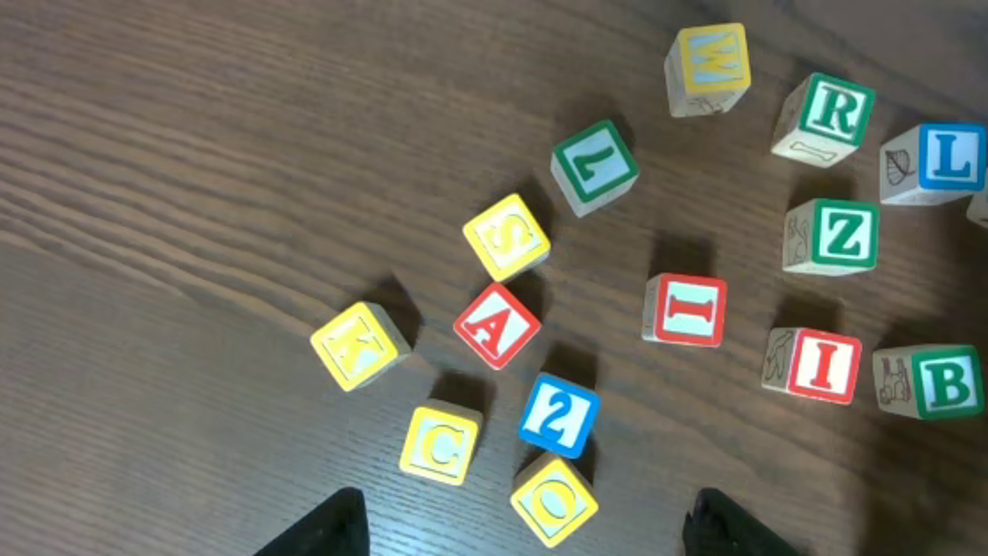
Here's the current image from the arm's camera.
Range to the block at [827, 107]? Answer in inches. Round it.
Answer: Roughly 10 in
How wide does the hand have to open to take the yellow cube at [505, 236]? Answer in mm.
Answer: Roughly 30 mm
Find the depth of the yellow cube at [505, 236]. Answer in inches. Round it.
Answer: Roughly 10 in
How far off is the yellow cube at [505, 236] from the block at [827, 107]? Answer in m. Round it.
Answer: Roughly 0.16 m
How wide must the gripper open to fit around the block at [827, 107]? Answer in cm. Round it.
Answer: Roughly 4 cm
